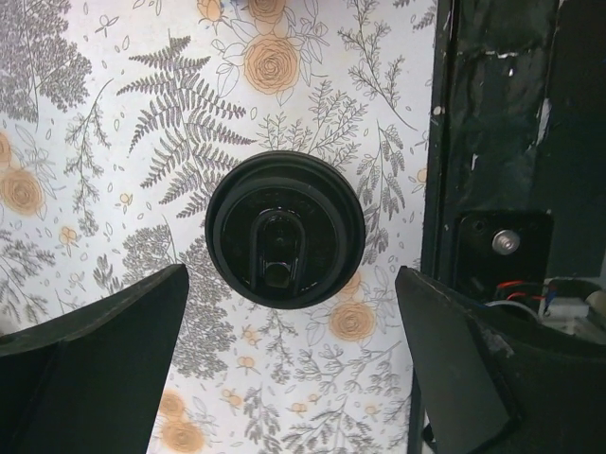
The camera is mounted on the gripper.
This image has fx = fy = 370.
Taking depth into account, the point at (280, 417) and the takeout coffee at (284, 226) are 252 mm apart.
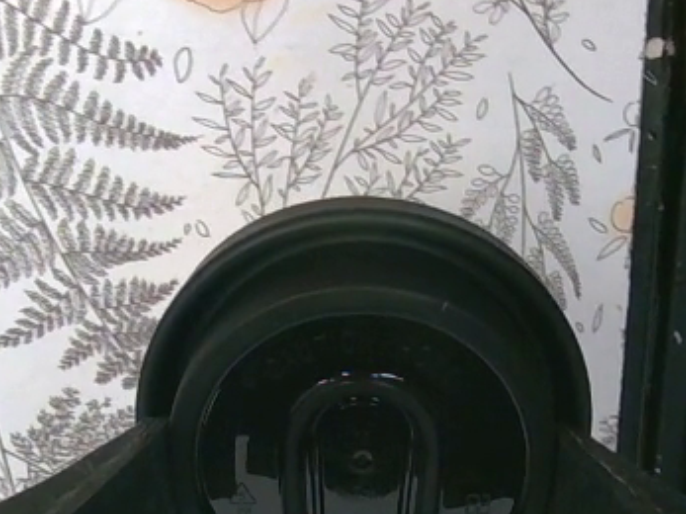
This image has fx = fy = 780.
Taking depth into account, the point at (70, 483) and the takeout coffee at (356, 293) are 51 mm apart.
